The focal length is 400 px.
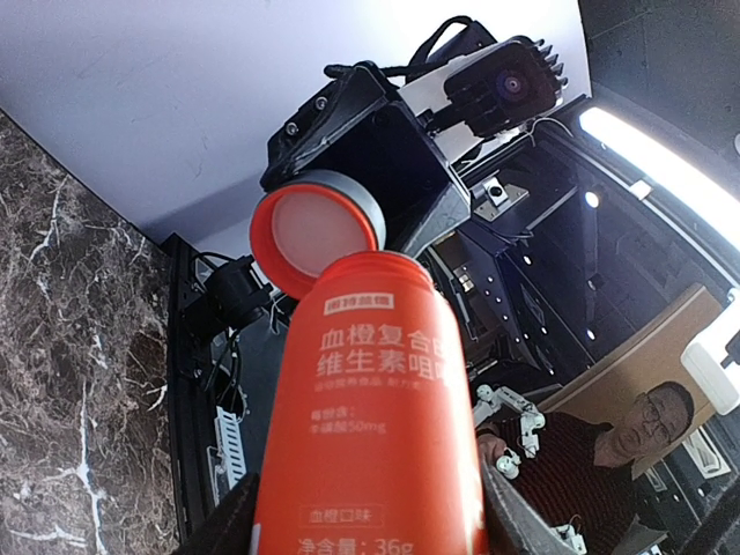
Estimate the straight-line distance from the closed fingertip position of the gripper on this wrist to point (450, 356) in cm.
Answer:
4.0

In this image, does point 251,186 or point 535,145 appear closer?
point 251,186

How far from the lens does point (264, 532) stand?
64 millimetres

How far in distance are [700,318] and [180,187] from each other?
9.533ft

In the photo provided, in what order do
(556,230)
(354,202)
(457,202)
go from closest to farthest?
1. (354,202)
2. (457,202)
3. (556,230)

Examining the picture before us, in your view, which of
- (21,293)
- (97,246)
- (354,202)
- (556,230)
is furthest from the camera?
(556,230)

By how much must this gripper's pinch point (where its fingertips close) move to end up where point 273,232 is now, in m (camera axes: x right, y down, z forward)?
(-0.036, -0.072, 0.058)

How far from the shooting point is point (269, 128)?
0.626 metres

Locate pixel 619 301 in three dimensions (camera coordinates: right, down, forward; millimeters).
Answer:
(2885, 242, 3780)

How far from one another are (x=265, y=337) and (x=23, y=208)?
53.2cm

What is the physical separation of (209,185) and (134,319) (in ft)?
0.956

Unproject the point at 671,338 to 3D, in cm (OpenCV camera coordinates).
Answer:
(201.9, 38.1, 201.2)

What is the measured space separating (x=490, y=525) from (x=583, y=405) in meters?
2.567

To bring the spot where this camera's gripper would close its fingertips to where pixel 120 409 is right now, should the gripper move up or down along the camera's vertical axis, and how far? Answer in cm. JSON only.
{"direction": "down", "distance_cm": 8.7}

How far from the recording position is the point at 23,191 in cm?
36.8

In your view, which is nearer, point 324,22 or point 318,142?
point 318,142

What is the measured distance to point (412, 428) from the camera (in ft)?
0.243

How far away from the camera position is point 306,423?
77mm

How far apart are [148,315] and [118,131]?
30.5 cm

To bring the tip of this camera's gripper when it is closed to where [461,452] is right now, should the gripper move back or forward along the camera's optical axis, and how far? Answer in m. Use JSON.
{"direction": "back", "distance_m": 0.017}

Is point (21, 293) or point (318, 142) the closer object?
point (318, 142)

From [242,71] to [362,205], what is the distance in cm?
53.9

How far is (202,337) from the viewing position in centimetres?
55.4

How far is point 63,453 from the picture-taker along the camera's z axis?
263 millimetres

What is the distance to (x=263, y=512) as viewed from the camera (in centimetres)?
6.8

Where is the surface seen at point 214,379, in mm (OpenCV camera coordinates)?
(-214, 147, 545)

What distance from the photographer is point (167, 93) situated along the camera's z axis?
0.523 metres
